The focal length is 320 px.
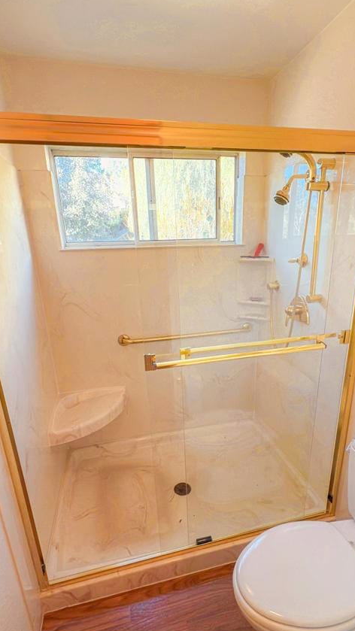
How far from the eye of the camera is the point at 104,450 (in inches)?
84.7

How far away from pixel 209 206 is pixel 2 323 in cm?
123

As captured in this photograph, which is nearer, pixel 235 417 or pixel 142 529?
pixel 142 529

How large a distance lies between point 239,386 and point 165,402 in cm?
60

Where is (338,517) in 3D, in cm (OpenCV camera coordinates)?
(84, 105, 154)

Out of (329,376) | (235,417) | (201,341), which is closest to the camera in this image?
(329,376)

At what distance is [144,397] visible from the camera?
87.0 inches

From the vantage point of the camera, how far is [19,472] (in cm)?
118

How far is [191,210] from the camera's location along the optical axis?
1.84m

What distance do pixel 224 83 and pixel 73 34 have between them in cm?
83

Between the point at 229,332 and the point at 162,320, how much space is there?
456mm

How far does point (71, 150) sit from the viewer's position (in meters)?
1.82

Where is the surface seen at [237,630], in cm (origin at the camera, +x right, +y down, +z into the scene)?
(23, 123, 114)

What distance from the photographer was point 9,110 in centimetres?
175

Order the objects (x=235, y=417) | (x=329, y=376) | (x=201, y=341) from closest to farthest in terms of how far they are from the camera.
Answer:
(x=329, y=376), (x=201, y=341), (x=235, y=417)

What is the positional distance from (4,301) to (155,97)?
1.38 metres

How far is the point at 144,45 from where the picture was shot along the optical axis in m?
1.62

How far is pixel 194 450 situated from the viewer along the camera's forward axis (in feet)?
6.22

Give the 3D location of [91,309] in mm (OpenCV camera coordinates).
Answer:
(-539, -28, 2057)

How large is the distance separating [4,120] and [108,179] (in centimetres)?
95

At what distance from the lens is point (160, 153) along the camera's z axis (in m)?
1.34

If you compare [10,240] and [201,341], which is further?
[201,341]
